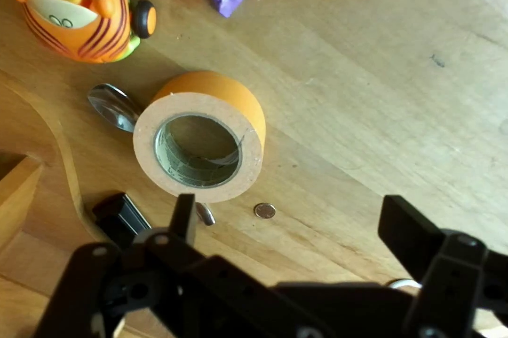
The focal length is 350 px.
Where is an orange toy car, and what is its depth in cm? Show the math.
Pixel: (92, 29)
Edge pixels: (31, 31), (153, 31)
Apparent size = 153 - 31 = 122 px
Physical size ≈ 8.9 cm
Distance from the camera = focal length · physical size / apparent size = 350 · 8.9 / 122 = 25.5 cm
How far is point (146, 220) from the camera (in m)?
0.428
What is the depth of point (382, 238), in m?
0.159
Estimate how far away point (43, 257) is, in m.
0.458
